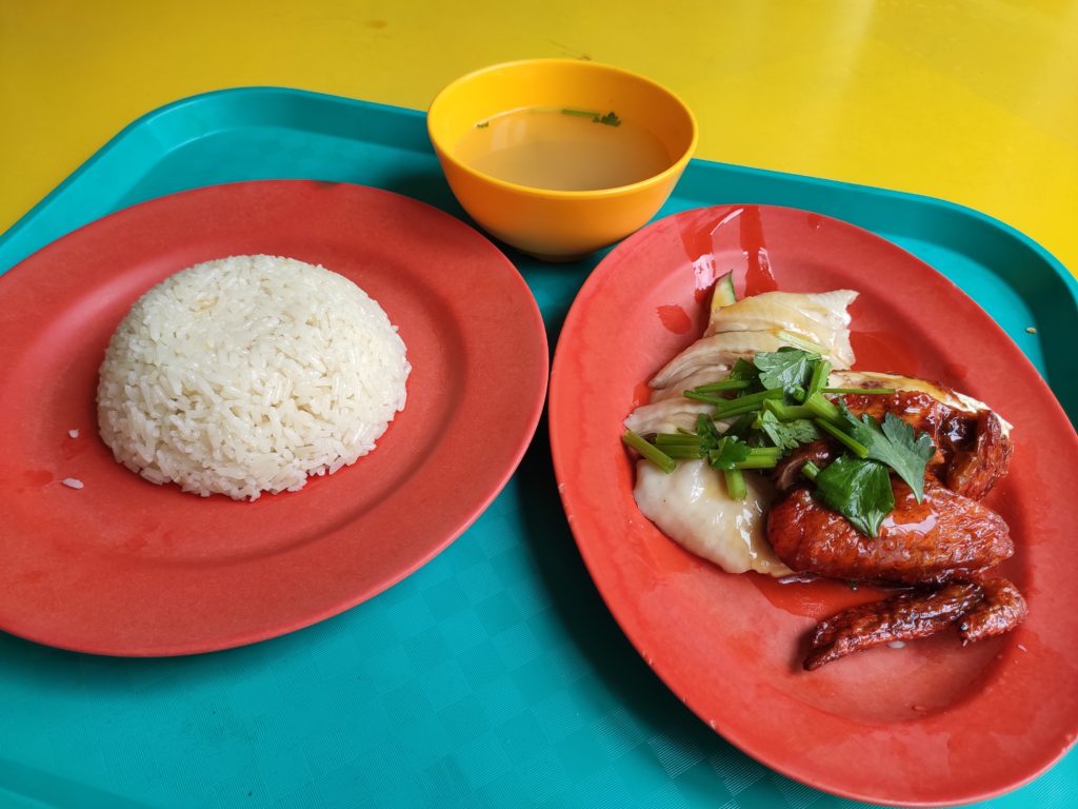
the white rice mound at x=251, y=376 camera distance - 0.320 m
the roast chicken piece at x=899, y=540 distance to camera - 0.295 m
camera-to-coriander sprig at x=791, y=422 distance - 0.316 m
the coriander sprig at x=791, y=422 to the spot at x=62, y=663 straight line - 0.255 m
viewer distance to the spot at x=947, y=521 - 0.297 m
